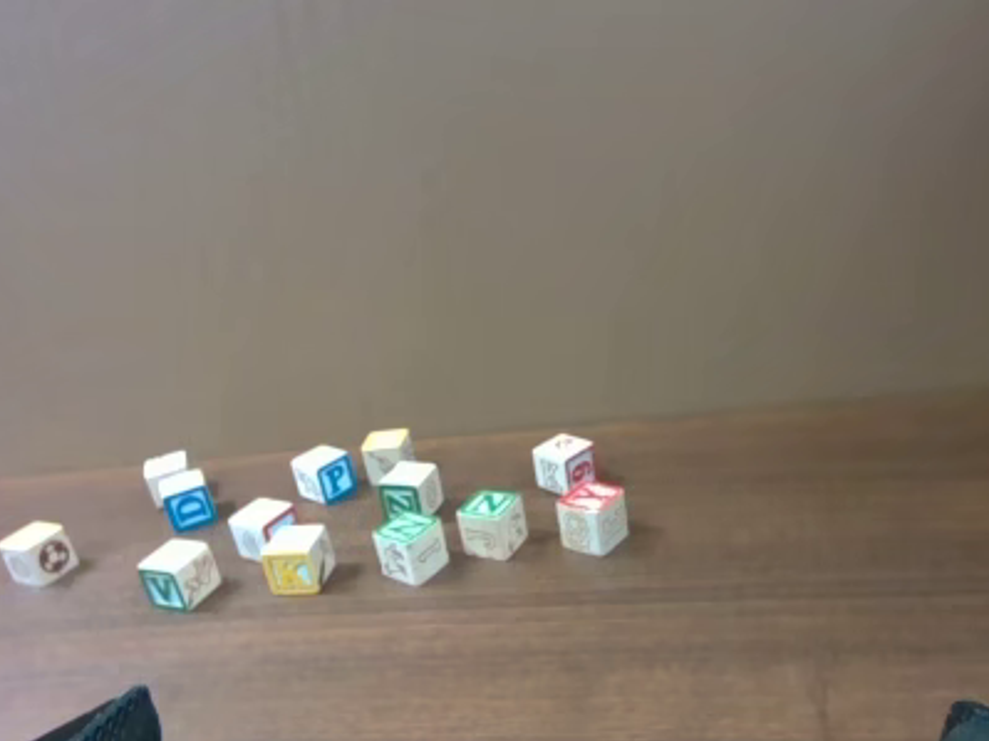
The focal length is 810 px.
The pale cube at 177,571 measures 43 mm across.
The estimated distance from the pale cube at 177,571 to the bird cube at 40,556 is 129 mm.
